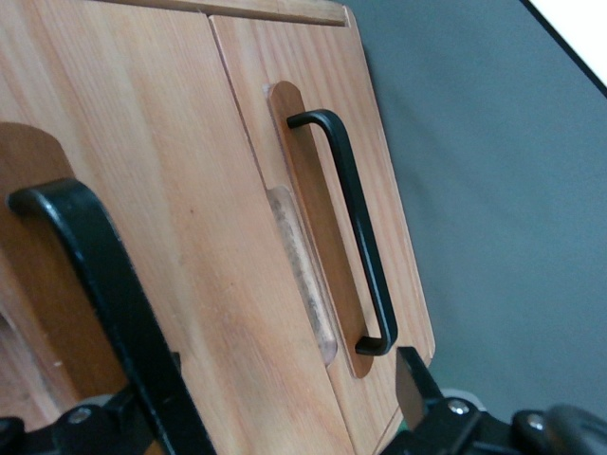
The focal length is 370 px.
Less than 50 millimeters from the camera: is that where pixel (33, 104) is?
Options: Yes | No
No
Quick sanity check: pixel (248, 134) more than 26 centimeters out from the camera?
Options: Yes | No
No
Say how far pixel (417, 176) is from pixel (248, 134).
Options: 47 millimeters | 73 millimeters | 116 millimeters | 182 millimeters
182 millimeters
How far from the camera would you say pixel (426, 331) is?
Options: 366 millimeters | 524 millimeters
366 millimeters
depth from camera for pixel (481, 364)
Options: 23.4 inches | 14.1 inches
14.1 inches
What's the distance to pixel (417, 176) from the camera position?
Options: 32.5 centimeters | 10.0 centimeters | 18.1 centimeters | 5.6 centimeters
32.5 centimeters
